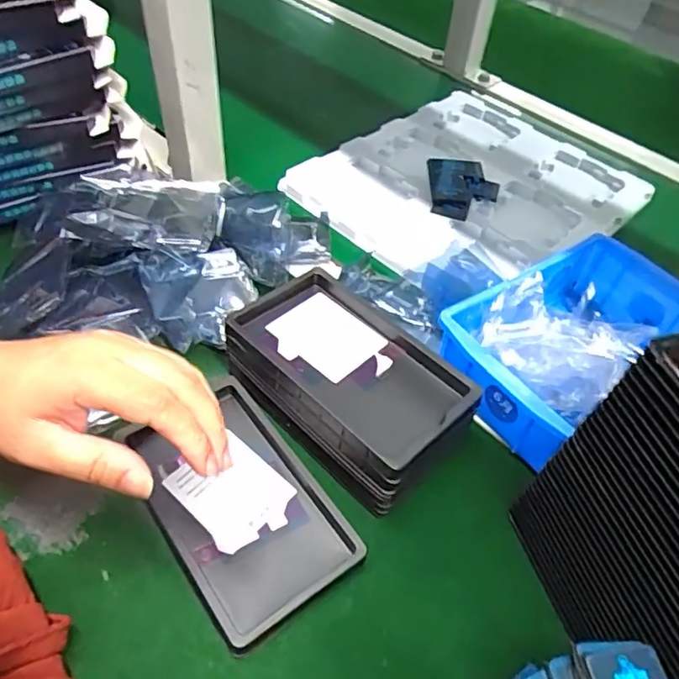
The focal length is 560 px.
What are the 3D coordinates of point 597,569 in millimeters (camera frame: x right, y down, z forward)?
(139, 123, 301)

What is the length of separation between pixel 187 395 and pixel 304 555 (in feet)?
0.451

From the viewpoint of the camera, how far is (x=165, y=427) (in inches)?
9.79

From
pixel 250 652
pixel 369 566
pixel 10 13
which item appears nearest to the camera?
pixel 250 652

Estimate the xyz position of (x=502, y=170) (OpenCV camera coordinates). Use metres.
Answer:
(0.184, -0.191, 0.635)

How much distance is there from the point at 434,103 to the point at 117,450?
617 millimetres

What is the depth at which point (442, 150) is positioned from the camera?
67.6 cm

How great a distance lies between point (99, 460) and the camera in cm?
25.0

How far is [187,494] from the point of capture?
1.187ft

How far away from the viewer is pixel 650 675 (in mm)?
255

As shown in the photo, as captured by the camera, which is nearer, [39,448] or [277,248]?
[39,448]

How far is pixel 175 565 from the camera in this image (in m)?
0.333

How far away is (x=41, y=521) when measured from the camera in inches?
13.69

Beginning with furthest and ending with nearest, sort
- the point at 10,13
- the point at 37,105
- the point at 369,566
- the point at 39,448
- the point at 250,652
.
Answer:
the point at 37,105 → the point at 10,13 → the point at 369,566 → the point at 250,652 → the point at 39,448

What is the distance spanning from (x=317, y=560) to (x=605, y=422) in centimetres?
18.1

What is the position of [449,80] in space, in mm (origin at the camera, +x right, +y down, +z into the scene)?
(158, -374, 810)

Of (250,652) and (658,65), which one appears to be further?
(658,65)

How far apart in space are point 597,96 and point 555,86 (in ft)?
0.255

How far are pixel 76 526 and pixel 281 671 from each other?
0.502 feet

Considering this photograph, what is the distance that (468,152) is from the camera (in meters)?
0.660

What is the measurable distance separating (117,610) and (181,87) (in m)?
0.411

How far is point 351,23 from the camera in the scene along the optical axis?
91.5cm

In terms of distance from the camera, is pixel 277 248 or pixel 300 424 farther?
pixel 277 248
